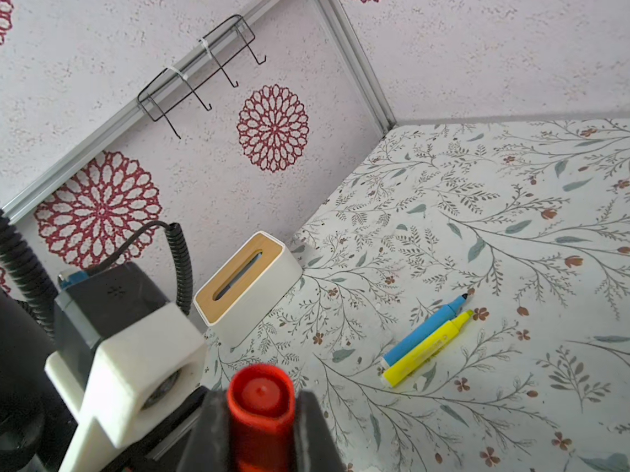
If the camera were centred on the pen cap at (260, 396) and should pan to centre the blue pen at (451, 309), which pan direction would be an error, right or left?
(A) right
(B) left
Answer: B
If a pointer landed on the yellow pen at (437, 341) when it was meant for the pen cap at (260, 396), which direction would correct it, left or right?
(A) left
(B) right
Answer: A
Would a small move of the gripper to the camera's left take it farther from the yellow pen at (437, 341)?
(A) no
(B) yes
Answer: B
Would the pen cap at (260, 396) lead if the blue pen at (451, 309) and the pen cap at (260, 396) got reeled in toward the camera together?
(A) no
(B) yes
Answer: B
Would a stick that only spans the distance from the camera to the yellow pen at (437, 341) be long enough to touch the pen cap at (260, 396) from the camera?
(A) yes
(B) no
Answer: A
